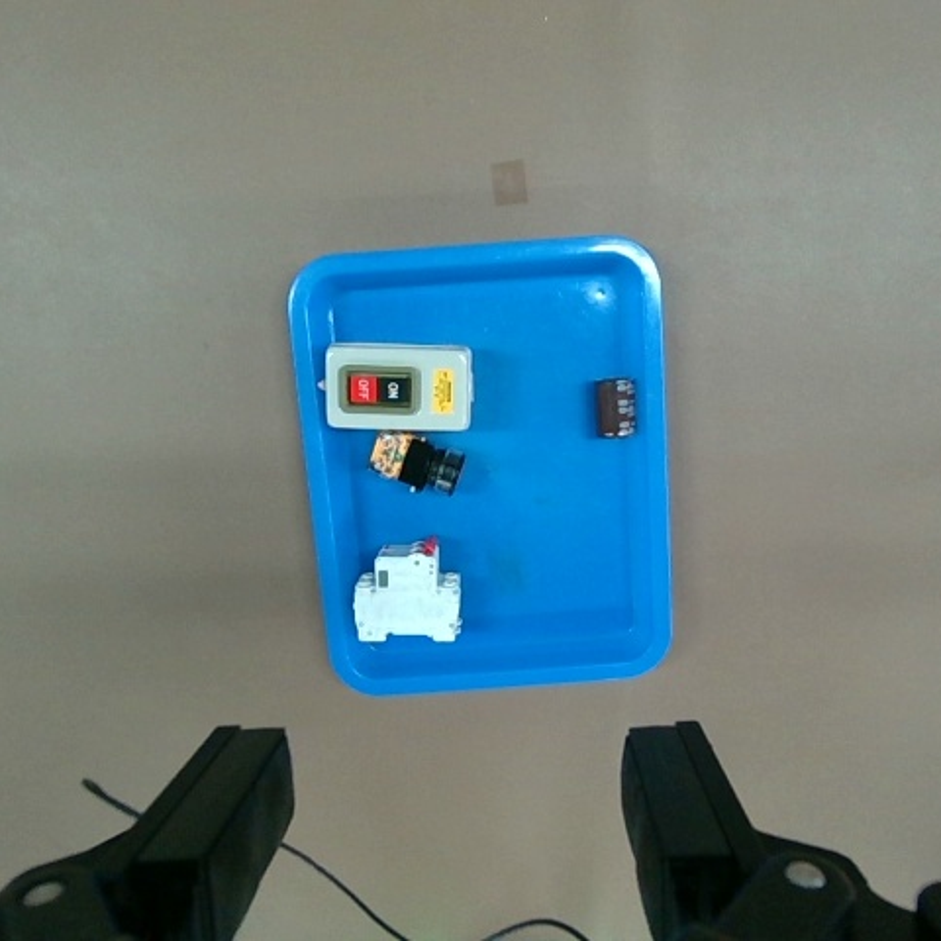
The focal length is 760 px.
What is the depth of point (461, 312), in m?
0.57
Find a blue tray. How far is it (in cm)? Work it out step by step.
Pixel: (553, 524)
Edge pixels: (470, 245), (501, 687)
Apparent span = √((501 − 470)² + (687 − 245)²) = 443 px
Real span ≈ 33.3 cm
Distance from the camera = focal length × real span / apparent span = 760 × 33.3 / 443 = 57.1 cm
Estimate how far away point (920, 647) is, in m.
0.63
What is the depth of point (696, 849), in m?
0.14
